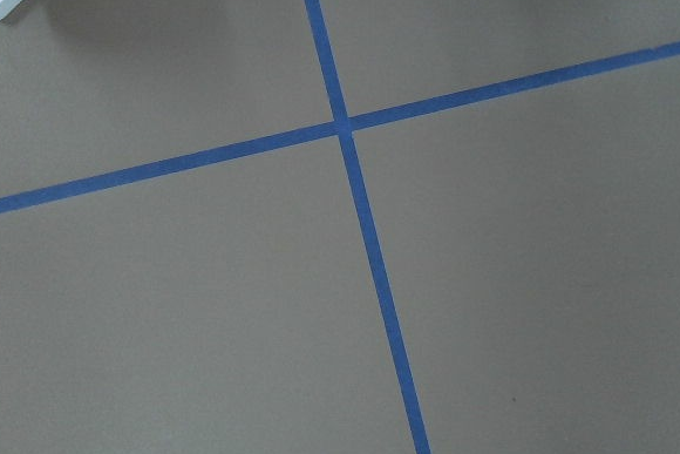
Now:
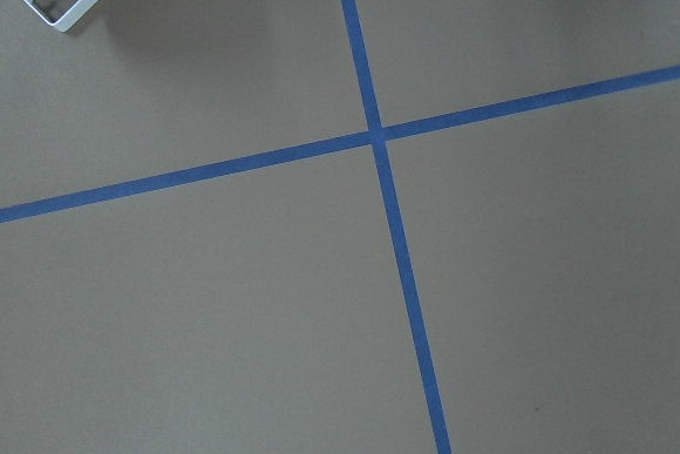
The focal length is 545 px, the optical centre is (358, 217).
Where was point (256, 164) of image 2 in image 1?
[216, 159]
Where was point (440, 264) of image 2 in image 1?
[412, 257]
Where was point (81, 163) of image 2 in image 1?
[24, 162]
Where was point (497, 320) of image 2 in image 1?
[471, 312]
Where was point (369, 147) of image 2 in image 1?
[335, 137]
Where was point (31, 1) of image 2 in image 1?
out of view
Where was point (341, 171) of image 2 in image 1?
[307, 164]
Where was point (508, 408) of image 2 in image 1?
[485, 401]
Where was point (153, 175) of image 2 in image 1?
[104, 173]
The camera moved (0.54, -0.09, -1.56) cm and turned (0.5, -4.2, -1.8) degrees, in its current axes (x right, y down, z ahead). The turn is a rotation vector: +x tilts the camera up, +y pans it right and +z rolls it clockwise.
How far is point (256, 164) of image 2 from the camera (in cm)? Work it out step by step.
Same point in image 1: (216, 159)
Lens distortion: small
With the camera's turn undone = (216, 159) rotated by (-0.5, 4.2, 1.8) degrees = (260, 161)
Disparity in x = 260 − 256 = 4 px, too small to triangulate
Depth ≈ 39.8 cm
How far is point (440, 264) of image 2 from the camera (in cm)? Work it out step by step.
Same point in image 1: (412, 257)
Lens distortion: small
With the camera's turn undone = (412, 257) rotated by (-0.5, 4.2, 1.8) degrees = (451, 265)
Disparity in x = 451 − 440 = 11 px
Pixels from centre = 451 − 358 = 93 px
Depth = (focal length × move right − pixels from centre × move ahead) / disparity = (545 × 0.54 − 93 × (-1.56)) / 11 = (294.3 − (-145.08)) / 11 = 439.38 / 11 = 39.9 cm
